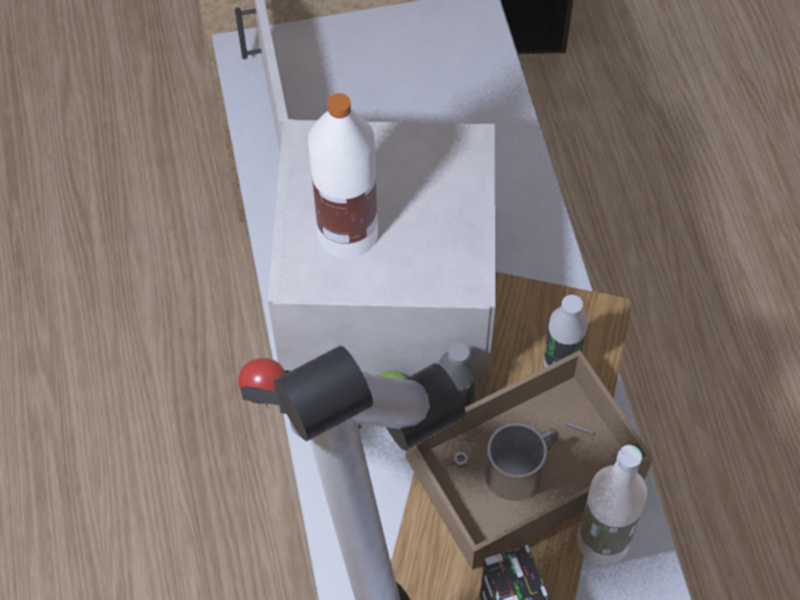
With the bottle at pixel <613, 509> set to zero depth, point <563, 53> sits at 1.42 meters.
With point <479, 521> set to zero depth, point <686, 85> sits at 1.17 meters.
From the lens, the mug at pixel <517, 460> is about 2.22 meters away.
The camera sees point <553, 315> at a depth of 2.20 meters.
The Euclidean distance from the bottle at pixel <613, 509> to the mug at pixel <517, 460> measures 0.27 meters.
The segment joining point <287, 177> and point <563, 53> has a length of 1.36 meters.
Between point <686, 85> and point <595, 485>, the distance is 1.59 meters.
